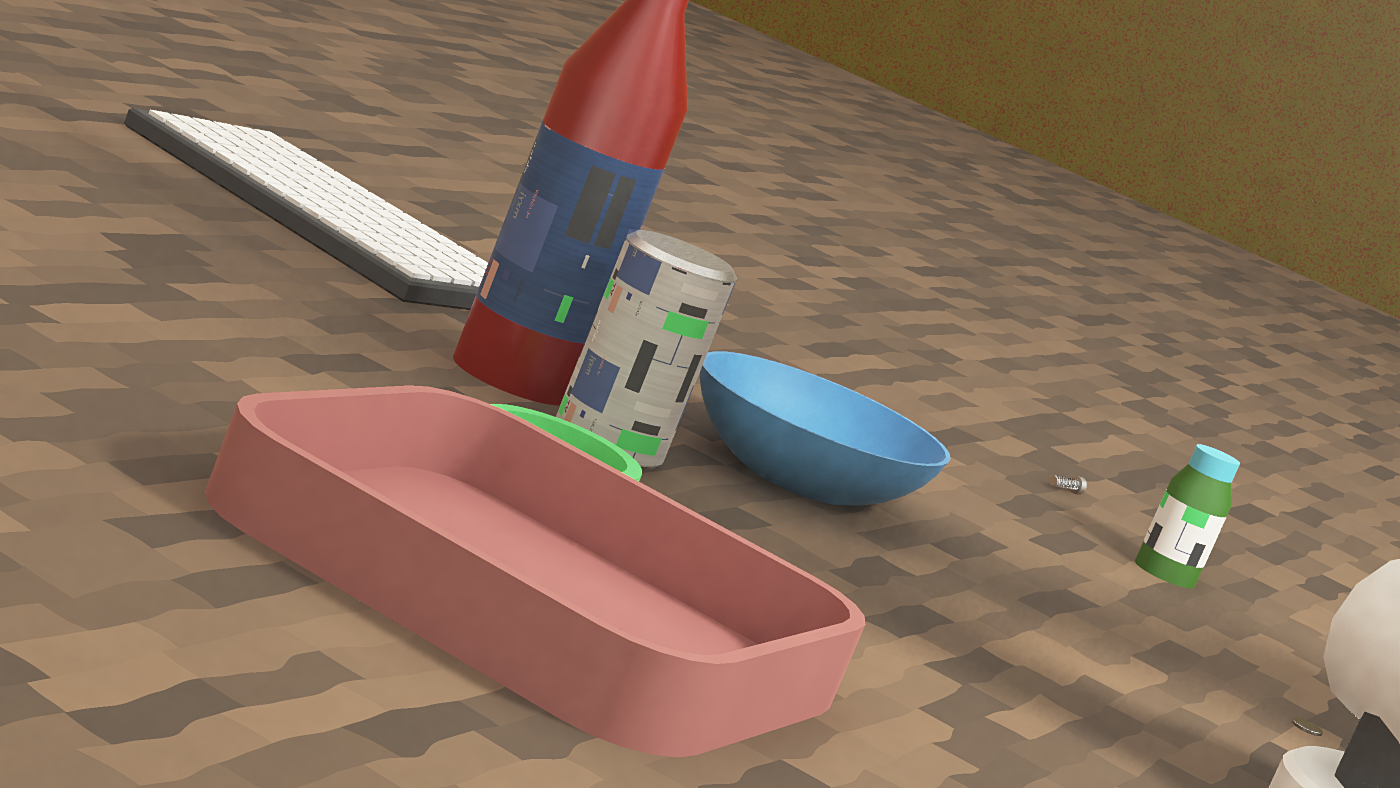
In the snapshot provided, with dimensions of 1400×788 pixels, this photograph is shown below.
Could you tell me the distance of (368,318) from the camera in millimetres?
1653

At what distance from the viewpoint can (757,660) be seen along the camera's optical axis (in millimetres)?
1175

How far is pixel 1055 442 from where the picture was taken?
2.10 m

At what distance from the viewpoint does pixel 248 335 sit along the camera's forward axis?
59.67 inches

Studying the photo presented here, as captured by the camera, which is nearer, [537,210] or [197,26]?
[537,210]

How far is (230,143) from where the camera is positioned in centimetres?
189.2

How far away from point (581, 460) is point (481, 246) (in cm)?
62.6

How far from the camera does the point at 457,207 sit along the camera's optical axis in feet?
6.80

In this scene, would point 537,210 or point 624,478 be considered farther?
point 537,210

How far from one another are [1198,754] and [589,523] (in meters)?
0.35

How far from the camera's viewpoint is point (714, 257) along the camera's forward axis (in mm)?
1568

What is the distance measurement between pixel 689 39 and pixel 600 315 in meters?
2.29

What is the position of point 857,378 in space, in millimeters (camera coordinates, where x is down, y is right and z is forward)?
(-11, 115, 2040)

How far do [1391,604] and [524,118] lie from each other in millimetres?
1383

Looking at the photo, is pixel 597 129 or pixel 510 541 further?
pixel 597 129

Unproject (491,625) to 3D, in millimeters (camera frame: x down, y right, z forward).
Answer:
(96, -86, 1155)

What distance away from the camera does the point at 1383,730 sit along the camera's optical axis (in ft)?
4.42

